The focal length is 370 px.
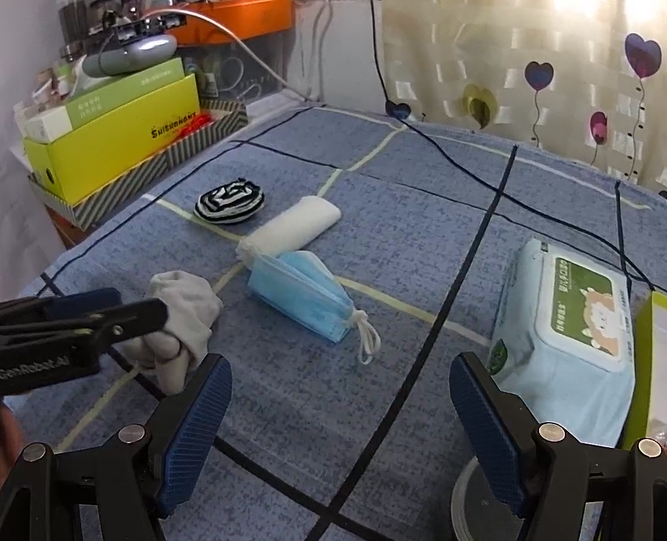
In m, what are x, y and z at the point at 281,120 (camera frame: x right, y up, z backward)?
(-0.082, 0.236, -0.540)

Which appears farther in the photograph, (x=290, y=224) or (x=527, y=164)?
(x=527, y=164)

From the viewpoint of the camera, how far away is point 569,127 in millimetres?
424

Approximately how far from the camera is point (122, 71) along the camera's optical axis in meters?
0.405

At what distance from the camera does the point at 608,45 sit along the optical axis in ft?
1.065

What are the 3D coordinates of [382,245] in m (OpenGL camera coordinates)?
(0.044, 0.022, -0.328)

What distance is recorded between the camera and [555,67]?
0.381 meters

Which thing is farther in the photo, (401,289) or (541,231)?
(541,231)

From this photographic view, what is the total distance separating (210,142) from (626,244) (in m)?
0.582

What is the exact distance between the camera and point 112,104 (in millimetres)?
399

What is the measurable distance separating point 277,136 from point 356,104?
23.7 centimetres

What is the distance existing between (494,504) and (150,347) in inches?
8.45

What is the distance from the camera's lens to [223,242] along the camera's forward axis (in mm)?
337

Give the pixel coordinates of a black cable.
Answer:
(459, 166)

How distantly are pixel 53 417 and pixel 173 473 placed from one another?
0.228 metres

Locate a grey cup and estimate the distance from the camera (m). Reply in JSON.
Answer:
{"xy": [477, 519], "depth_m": 0.119}

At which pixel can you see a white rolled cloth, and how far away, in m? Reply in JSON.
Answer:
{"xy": [292, 225], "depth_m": 0.322}

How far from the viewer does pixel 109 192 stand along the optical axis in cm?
38.1

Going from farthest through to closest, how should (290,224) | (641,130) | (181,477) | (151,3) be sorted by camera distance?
(151,3) > (641,130) > (290,224) > (181,477)

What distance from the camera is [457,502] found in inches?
5.05

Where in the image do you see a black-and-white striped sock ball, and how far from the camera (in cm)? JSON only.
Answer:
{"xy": [229, 204], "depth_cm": 34.5}
